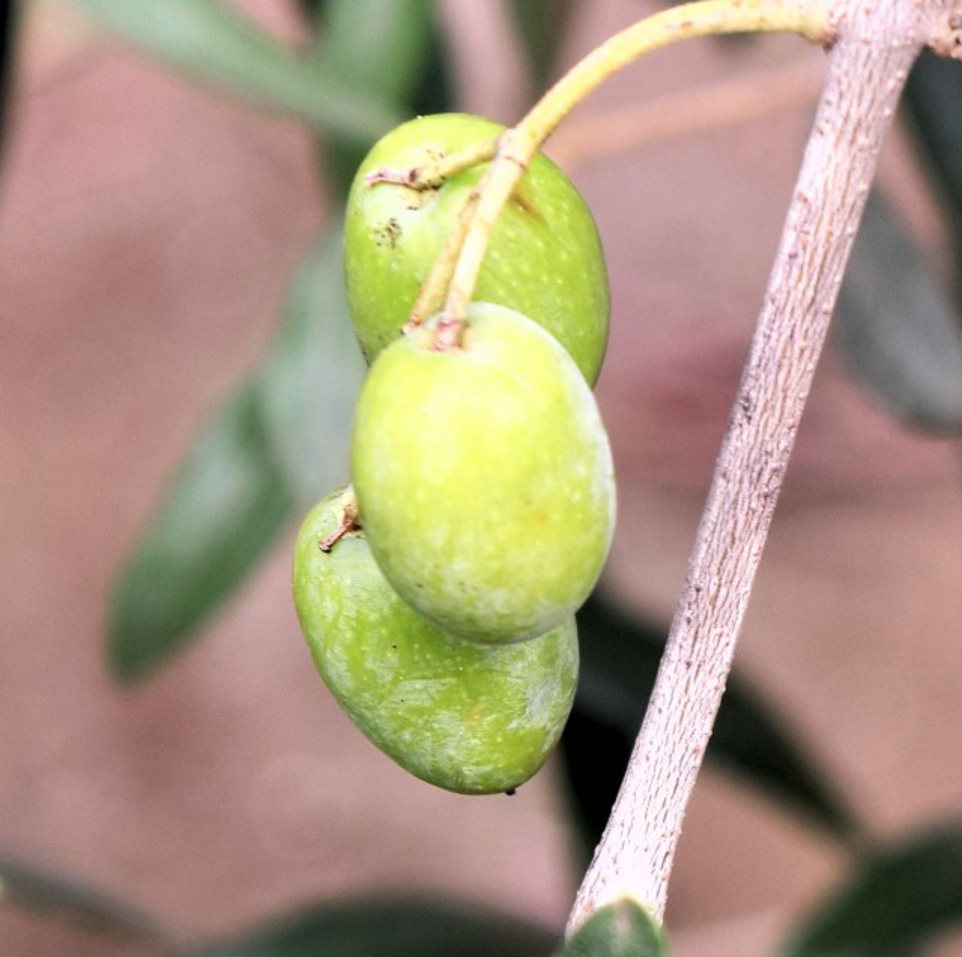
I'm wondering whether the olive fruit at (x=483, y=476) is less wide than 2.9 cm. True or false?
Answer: true
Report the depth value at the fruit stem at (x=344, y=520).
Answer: 15 cm
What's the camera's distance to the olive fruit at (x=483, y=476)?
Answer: 13 cm
